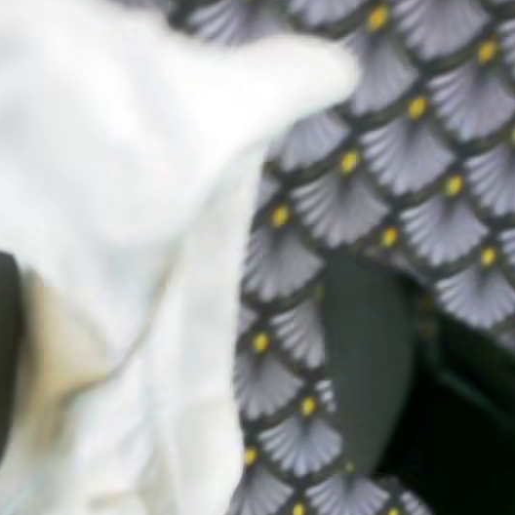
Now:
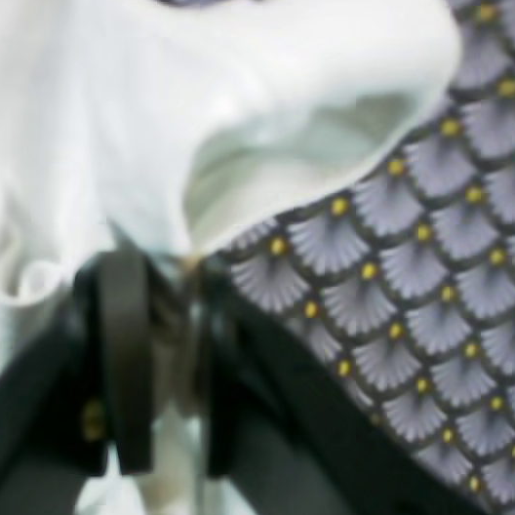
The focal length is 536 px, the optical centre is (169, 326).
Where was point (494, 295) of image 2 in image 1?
[488, 302]
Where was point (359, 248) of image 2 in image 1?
[311, 262]
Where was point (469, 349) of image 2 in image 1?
hidden
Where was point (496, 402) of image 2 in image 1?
hidden
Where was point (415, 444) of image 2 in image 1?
hidden
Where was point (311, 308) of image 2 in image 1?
[264, 339]
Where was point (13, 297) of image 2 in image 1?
out of view
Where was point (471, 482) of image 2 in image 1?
out of view
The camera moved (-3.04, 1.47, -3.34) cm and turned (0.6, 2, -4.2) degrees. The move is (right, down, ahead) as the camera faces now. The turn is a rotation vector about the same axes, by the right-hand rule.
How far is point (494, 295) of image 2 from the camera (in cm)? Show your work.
Same point in image 1: (488, 302)
Lens distortion: small
With the camera's turn undone = (488, 302) rotated by (-0.6, -2, 4.2) degrees = (464, 330)
Disparity in y = 330 − 295 = 35 px
Pixels from centre = 330 − 326 = 4 px
Depth = (focal length × move down − pixels from centre × move ahead) ÷ disparity = (536 × 1.47 − 4 × (-3.34)) ÷ 35 = (787.92 − (-13.36)) ÷ 35 = 801.28 ÷ 35 = 22.9 cm
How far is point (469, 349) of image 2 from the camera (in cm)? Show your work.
Same point in image 1: hidden, so can't triangulate
Depth by eye ≈ 22.5 cm
